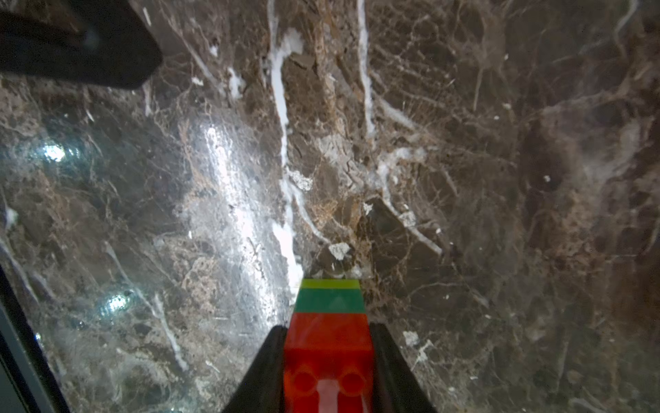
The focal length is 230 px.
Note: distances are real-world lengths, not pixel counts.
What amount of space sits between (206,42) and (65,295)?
15.6cm

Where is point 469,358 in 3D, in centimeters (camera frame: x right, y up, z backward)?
(8.1, -8.2, -13.3)

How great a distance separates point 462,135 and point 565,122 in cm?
4.9

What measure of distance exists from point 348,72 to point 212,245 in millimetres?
109

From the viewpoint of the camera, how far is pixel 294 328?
8.5 centimetres

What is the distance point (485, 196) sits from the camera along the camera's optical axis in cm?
11.8

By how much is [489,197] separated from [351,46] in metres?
0.097

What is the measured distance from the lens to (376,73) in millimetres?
110

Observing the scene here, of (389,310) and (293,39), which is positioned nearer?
(293,39)

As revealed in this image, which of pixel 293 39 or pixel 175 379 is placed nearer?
pixel 293 39

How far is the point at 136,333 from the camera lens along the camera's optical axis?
0.136m

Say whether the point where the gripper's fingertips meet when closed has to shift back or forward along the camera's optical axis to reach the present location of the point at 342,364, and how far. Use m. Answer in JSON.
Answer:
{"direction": "back", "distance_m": 0.019}

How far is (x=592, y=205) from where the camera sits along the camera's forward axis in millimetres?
117

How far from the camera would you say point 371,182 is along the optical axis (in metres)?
0.118

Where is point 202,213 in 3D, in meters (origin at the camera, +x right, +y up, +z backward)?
(-0.068, -0.004, -0.123)

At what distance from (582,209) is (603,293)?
0.154 feet

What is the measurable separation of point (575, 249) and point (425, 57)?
0.121m

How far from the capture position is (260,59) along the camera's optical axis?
4.34 inches

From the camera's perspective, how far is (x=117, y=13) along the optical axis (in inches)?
2.21

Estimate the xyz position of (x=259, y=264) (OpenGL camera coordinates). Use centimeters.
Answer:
(-3.8, -3.0, -12.7)

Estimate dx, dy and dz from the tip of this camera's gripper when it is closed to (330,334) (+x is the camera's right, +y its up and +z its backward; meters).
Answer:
(0.000, 0.008, 0.013)

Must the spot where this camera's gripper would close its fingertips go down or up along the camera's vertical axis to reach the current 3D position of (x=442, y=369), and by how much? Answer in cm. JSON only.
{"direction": "down", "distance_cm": 3.8}

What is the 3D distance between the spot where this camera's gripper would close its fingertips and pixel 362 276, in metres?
0.039

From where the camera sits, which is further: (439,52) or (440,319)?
(440,319)

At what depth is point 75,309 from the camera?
135 millimetres
